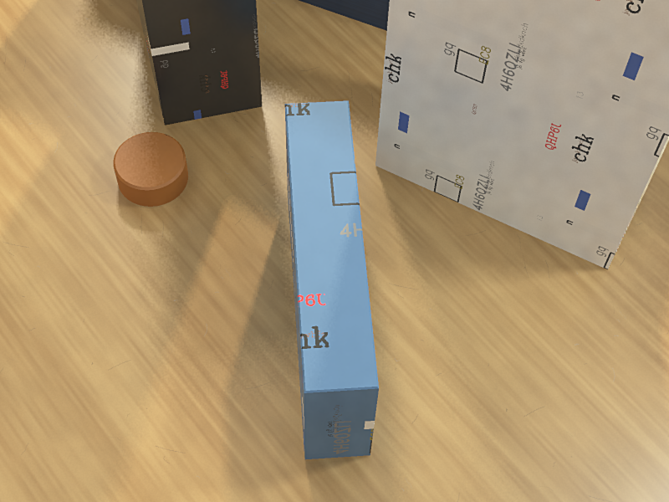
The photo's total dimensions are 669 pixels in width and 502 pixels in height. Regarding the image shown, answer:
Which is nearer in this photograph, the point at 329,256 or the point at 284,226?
the point at 329,256

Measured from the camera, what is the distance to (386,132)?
25.79 inches

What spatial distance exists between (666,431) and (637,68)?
0.677 feet

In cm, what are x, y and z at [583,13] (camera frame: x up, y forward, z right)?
(11.0, 50.7, 11.6)

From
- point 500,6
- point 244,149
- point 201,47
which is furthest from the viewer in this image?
point 244,149

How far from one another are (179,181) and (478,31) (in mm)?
213

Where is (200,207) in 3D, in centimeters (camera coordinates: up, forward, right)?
(2.7, 67.0, -8.2)

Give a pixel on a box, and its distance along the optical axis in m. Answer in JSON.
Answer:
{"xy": [329, 283], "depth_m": 0.542}

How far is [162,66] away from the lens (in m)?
0.655

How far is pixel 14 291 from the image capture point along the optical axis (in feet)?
2.088

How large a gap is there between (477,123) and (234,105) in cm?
17.5

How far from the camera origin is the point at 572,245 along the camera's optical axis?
0.650 meters

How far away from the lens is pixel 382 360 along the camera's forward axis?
0.618 meters

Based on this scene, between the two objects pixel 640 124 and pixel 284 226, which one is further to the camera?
pixel 284 226

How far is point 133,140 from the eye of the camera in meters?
0.670

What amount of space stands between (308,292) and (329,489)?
0.113 m

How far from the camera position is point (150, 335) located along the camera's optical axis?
623 millimetres

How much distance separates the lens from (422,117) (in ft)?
2.056
